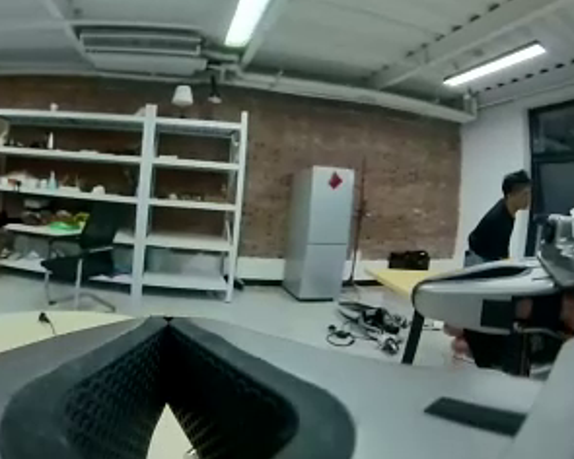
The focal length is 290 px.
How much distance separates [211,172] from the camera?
10.886 feet

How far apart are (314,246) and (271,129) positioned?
4.845 feet

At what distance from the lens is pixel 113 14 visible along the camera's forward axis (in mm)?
1971

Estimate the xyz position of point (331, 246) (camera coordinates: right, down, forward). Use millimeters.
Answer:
(488, 181, 3435)

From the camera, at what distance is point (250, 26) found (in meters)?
1.947

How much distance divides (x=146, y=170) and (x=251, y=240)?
160.0 cm

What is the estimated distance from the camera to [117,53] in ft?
7.415

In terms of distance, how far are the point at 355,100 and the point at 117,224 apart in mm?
3277

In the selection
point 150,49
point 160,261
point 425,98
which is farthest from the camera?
point 425,98

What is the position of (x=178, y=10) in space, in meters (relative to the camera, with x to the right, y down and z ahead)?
(-0.846, -2.015, 2.114)

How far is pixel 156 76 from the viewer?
115.11 inches

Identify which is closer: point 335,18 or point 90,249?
point 90,249

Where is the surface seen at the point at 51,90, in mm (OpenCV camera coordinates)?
(-2686, -1645, 2432)

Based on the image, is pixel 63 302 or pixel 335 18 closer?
pixel 63 302

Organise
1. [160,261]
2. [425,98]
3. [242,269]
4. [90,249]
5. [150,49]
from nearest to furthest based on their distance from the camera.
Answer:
[90,249] → [150,49] → [160,261] → [242,269] → [425,98]

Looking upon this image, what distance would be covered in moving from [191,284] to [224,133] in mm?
1688

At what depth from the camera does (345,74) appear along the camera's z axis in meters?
3.885

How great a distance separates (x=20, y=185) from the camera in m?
2.096

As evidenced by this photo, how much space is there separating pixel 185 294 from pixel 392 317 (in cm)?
205.5

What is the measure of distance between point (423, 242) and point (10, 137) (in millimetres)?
5883

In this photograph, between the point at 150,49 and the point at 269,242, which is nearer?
the point at 150,49

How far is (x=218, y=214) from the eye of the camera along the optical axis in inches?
134.31

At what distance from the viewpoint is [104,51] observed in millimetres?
2175
